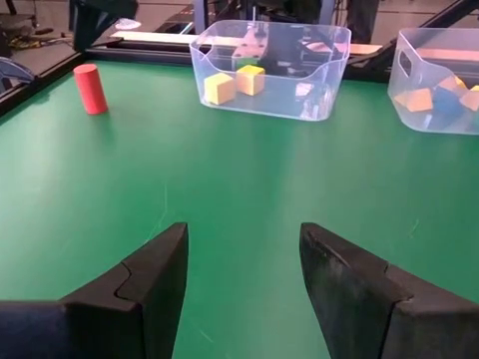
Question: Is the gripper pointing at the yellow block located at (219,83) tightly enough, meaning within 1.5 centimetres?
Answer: no

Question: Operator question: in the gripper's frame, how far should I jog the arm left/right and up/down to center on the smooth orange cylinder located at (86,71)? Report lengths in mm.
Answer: Go 181 millimetres left and 48 millimetres up.

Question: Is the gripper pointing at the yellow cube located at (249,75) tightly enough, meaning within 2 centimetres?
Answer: no

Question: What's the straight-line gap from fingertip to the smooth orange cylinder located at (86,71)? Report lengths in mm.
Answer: The gap is 389 millimetres.

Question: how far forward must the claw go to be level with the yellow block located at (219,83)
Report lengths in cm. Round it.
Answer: About 34 centimetres.

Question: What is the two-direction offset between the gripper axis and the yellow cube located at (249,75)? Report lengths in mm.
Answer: It's 28 millimetres right and 44 millimetres up in the gripper's frame.

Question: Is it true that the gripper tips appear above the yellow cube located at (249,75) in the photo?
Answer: No.

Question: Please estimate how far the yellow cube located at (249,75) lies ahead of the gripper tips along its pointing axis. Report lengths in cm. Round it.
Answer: 32 centimetres in the pointing direction.

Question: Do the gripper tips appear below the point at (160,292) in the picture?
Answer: No.

